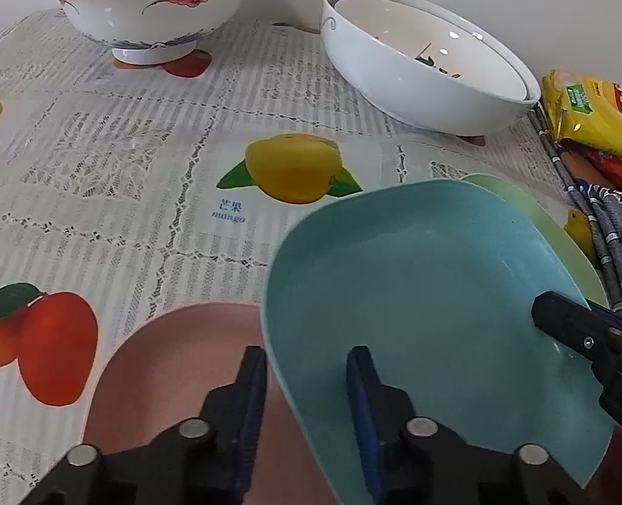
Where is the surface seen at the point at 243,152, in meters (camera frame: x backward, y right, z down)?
(-0.210, -0.039, -0.059)

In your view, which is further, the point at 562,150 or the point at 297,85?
the point at 562,150

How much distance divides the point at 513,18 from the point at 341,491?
0.476 meters

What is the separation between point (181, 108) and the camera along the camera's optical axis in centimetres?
22.8

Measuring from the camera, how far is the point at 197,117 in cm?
22.5

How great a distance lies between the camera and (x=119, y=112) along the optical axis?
214mm

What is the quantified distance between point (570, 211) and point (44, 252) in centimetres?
37.7

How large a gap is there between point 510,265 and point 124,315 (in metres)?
0.181

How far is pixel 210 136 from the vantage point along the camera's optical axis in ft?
0.715

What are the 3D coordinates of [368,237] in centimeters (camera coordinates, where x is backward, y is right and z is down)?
(-14.9, 2.3, -0.6)

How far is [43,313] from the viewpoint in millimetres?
138

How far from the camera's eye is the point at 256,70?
272 mm

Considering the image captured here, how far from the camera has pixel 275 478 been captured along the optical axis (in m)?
0.124

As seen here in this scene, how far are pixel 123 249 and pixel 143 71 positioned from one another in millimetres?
166

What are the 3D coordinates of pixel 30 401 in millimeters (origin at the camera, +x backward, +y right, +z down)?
(-116, -119, 63)

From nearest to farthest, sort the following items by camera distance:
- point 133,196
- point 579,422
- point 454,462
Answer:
1. point 454,462
2. point 579,422
3. point 133,196

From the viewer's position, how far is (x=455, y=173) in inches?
9.56

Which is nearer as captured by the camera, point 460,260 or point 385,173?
point 460,260

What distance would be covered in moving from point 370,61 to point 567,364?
8.24 inches

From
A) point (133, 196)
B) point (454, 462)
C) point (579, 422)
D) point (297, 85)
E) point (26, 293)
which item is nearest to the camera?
point (454, 462)

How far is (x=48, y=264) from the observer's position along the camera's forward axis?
15.0cm

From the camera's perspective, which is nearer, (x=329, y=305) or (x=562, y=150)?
(x=329, y=305)

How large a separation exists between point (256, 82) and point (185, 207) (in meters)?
0.134
